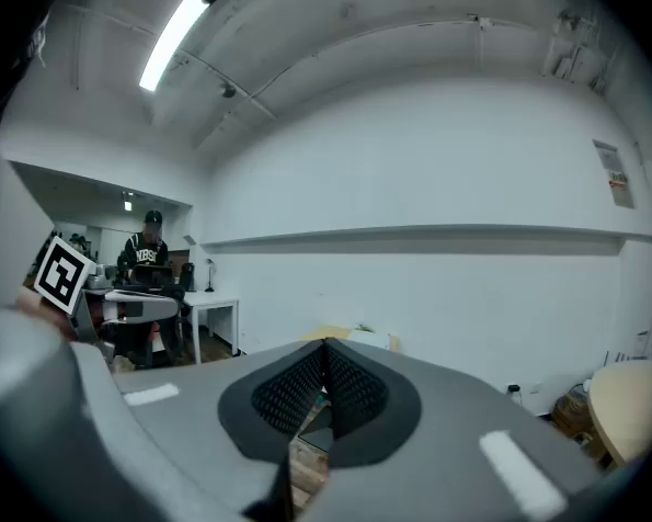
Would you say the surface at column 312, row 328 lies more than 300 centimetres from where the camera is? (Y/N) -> N
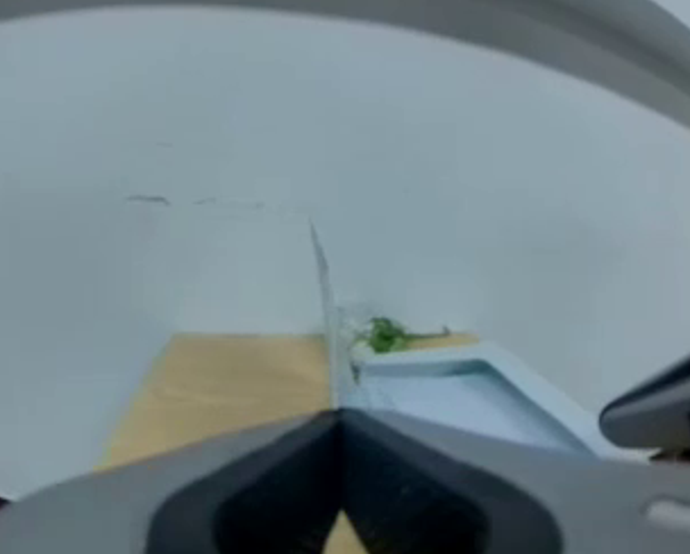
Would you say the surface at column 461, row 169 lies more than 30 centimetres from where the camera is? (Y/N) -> Y
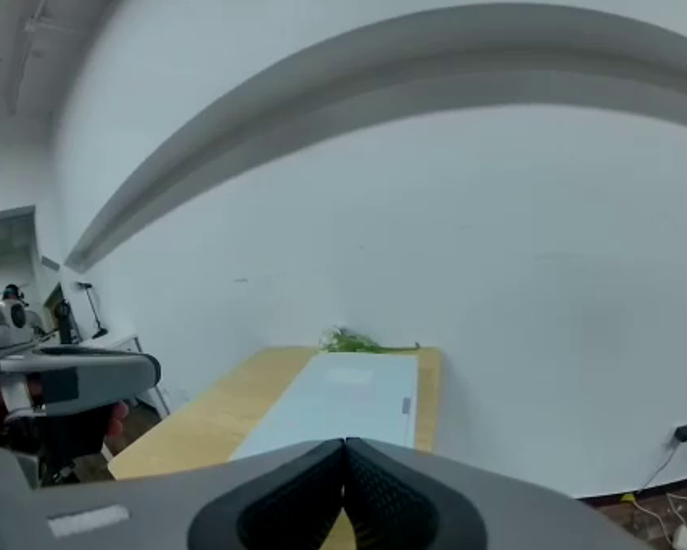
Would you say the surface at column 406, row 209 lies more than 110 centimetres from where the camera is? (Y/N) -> N
